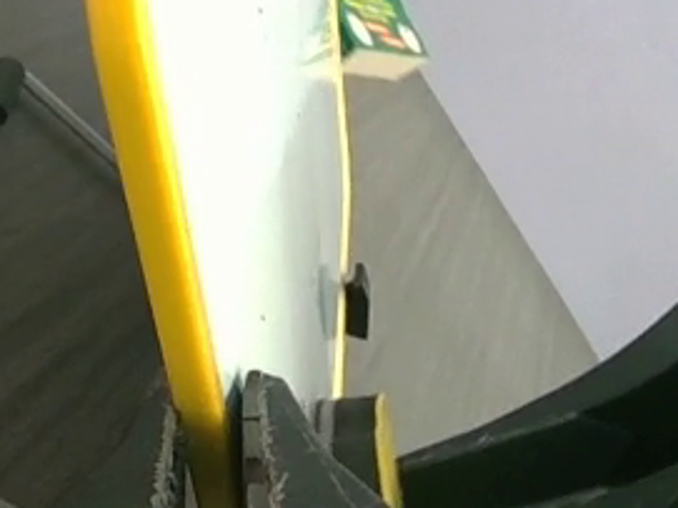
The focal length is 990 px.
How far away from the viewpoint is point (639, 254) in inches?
32.46

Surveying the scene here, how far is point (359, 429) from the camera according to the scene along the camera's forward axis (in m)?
0.229

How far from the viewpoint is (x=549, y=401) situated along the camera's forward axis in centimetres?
25.6

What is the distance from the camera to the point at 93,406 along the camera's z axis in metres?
0.277

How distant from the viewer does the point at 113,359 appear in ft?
0.966

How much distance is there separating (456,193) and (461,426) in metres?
0.236

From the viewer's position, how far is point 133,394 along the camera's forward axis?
0.968 ft

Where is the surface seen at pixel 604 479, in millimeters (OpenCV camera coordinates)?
(66, 57, 254)

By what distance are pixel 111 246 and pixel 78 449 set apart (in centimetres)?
8.1

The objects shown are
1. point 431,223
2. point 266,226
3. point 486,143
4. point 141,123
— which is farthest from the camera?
point 486,143

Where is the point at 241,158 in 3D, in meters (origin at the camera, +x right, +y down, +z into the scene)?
(-0.015, -0.015, 0.151)

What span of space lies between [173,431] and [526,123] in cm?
73.0

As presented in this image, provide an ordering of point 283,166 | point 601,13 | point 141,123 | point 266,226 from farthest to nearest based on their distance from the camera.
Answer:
point 601,13, point 283,166, point 266,226, point 141,123

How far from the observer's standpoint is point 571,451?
0.821 ft

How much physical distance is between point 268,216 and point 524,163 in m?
0.670

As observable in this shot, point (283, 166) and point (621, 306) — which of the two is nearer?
point (283, 166)

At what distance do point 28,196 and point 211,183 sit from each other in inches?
7.30

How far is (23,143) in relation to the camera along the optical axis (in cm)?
30.8

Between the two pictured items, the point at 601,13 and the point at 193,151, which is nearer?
the point at 193,151

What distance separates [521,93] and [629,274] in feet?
0.569

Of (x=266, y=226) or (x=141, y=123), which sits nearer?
(x=141, y=123)

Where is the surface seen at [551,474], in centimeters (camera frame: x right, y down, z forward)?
(5.3, 5.6, 25.3)

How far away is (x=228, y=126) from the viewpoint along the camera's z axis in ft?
0.471
